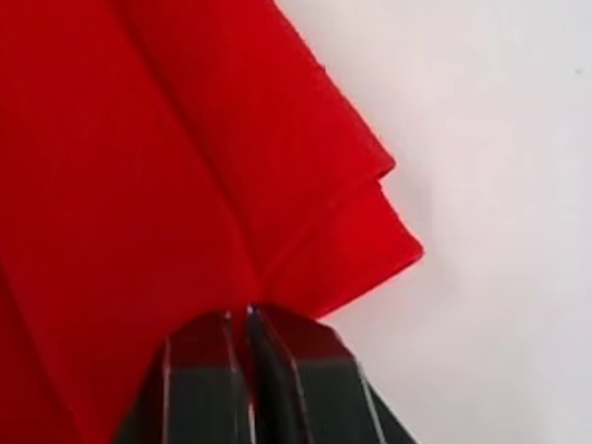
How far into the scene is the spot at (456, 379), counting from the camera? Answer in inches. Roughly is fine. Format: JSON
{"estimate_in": 4}
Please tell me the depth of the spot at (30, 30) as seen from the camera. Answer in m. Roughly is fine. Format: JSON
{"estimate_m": 0.11}
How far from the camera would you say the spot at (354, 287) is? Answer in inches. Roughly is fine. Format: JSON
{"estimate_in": 4}
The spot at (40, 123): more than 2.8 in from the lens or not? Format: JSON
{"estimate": true}
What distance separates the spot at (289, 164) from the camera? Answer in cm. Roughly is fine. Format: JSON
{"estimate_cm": 11}
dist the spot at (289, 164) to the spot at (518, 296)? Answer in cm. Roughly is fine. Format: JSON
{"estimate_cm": 4}
